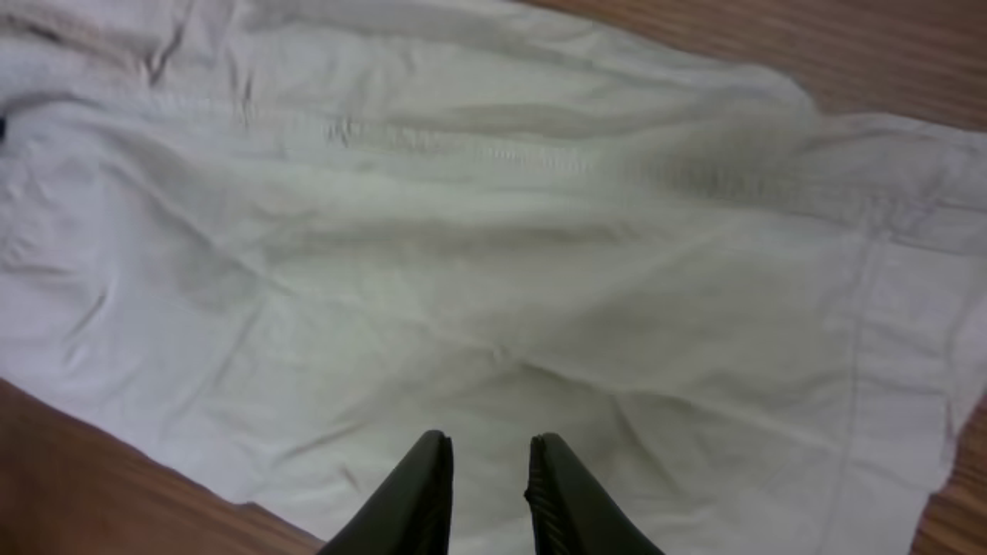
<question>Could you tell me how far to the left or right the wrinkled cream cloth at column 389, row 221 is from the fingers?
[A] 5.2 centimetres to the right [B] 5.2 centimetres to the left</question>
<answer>B</answer>
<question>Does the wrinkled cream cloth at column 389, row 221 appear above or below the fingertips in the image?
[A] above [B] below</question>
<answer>A</answer>
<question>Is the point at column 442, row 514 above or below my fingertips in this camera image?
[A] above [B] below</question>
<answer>B</answer>
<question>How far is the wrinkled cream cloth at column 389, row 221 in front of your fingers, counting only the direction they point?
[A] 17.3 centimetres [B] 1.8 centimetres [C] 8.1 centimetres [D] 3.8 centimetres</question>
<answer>A</answer>
